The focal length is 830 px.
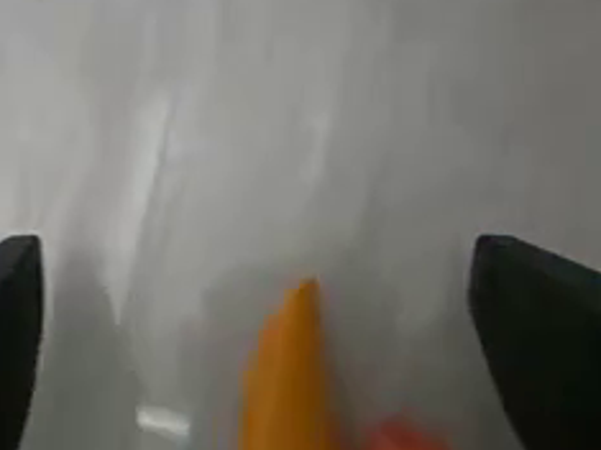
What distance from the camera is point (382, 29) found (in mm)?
121

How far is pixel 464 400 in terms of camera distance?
0.11 meters

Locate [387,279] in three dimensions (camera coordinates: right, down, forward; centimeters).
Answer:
(1.1, 0.7, 11.5)

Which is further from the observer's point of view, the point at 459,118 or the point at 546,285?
the point at 459,118

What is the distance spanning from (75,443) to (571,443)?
0.06m

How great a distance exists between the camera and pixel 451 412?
0.11 meters

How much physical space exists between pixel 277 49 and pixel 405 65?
0.02 metres

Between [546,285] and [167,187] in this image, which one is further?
[167,187]

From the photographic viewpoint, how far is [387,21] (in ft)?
0.40

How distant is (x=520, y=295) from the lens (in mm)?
100

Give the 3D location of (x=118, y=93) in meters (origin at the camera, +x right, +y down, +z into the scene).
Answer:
(-0.026, -0.019, 0.117)

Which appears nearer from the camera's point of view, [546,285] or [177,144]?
[546,285]

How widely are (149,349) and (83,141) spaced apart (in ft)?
0.10

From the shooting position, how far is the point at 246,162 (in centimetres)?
11.7

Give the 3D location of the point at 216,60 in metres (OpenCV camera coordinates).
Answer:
(-0.012, -0.024, 0.119)

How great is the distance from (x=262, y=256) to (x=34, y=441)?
1.54 inches

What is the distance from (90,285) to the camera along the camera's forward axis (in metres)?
0.11

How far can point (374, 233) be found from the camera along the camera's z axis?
0.12m

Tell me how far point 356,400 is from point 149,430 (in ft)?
0.09

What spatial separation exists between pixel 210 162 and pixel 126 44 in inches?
0.86

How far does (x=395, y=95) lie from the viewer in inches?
4.70
